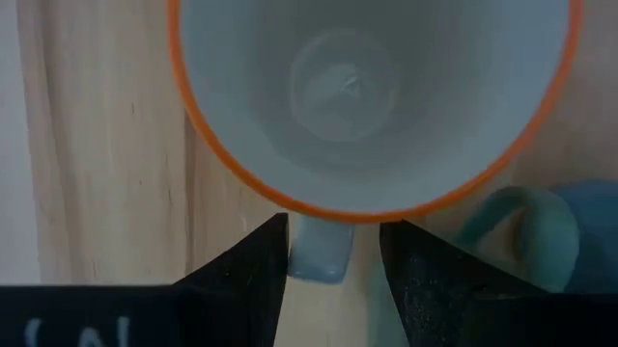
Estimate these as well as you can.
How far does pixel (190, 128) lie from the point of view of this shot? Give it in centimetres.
~17.4 centimetres.
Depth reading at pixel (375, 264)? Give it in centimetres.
~17.9 centimetres.
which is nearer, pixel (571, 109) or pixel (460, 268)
Pixel (460, 268).
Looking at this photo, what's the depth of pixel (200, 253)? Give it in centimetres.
~18.4 centimetres.
